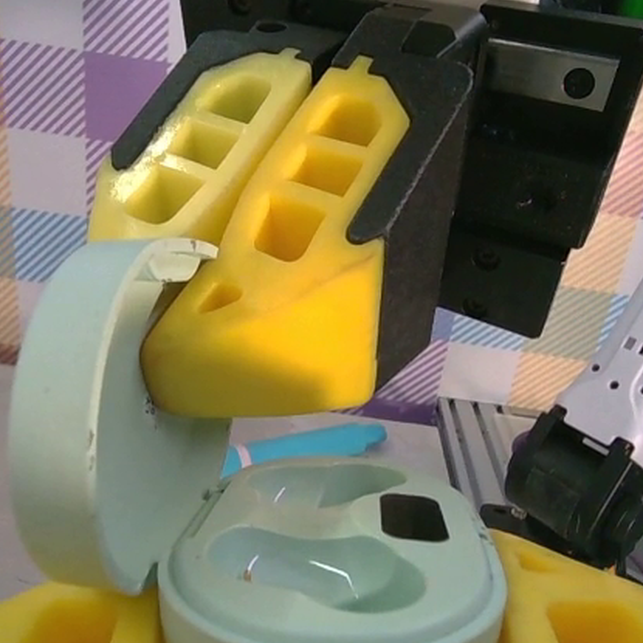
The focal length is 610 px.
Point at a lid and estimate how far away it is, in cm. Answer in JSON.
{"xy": [81, 419], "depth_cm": 6.0}
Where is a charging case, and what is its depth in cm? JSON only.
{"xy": [329, 584], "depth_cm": 6.7}
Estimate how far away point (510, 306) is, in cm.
14.5
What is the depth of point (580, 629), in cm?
6.8
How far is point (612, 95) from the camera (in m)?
0.115
